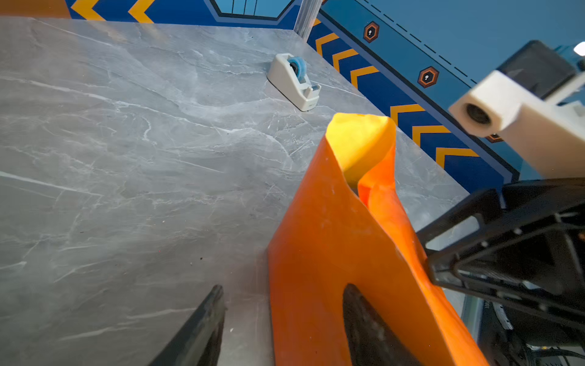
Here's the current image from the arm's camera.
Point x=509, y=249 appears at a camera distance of 5 inches.
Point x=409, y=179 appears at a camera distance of 17 inches.
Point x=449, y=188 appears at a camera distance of 19 inches.
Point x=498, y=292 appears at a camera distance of 5 inches.
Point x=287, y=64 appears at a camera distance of 16 inches.
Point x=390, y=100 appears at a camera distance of 24 inches.
